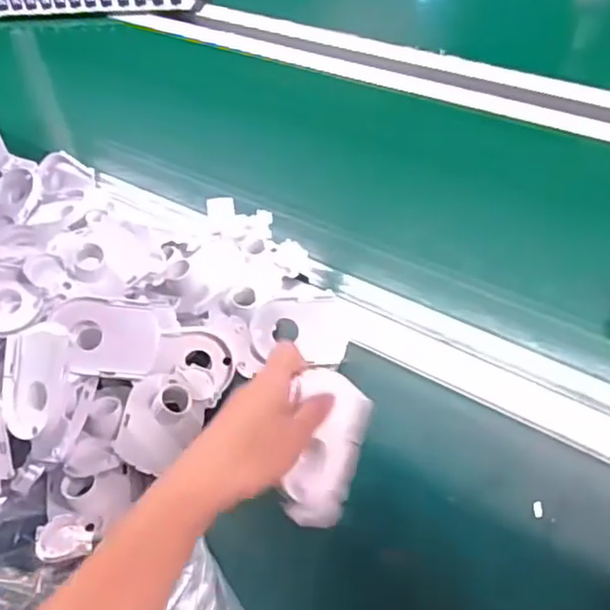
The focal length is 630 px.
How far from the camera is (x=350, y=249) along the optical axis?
0.719 meters

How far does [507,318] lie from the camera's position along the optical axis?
62.1cm

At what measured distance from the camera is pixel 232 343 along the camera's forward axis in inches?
21.49

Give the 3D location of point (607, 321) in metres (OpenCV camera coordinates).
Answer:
(0.286, 0.017, 0.609)

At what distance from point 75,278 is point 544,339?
0.424 meters

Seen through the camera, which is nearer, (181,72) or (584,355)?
(584,355)

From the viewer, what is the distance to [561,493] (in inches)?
18.29

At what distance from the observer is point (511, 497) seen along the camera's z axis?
1.535 ft

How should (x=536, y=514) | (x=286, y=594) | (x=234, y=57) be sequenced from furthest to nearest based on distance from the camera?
(x=234, y=57) > (x=536, y=514) > (x=286, y=594)

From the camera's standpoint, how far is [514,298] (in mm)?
656

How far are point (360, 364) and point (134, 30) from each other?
0.864m

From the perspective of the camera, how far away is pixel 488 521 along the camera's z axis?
45.7 centimetres

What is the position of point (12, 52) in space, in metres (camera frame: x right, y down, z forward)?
(-0.562, -0.482, 1.246)

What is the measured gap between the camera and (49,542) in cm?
44.5

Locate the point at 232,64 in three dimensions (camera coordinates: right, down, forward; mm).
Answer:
(-124, -407, 1112)

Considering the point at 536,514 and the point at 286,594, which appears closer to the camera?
the point at 286,594

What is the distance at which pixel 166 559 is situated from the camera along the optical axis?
0.327 m

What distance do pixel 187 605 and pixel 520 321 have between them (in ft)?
1.305

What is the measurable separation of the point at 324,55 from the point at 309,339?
0.695 m

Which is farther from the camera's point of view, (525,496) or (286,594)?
(525,496)

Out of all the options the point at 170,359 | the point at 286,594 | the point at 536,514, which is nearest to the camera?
the point at 286,594

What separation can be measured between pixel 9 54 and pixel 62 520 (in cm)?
108.8

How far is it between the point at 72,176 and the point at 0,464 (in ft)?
1.264
